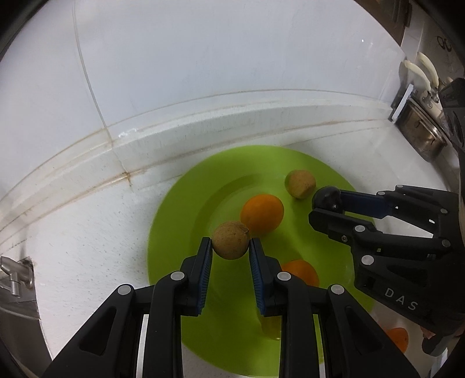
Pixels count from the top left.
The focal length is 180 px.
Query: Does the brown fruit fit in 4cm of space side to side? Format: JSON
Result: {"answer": true}
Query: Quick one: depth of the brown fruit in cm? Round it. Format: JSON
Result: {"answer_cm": 11}
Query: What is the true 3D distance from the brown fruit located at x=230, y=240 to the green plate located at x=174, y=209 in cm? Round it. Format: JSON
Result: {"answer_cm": 6}
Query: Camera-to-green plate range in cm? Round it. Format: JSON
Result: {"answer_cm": 14}
